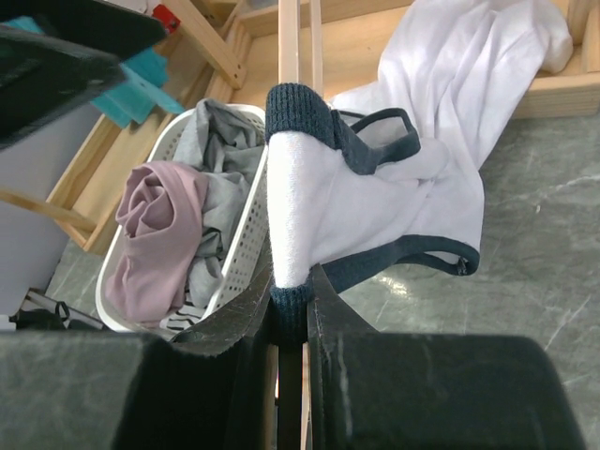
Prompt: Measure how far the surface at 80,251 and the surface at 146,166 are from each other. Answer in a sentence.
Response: The surface at 146,166 lies at a distance from the surface at 80,251 of about 38.5 cm.

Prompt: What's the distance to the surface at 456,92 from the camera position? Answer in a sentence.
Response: The distance between the lens and the surface at 456,92 is 42.3 cm.

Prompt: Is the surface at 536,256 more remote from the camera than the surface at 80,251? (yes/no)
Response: no

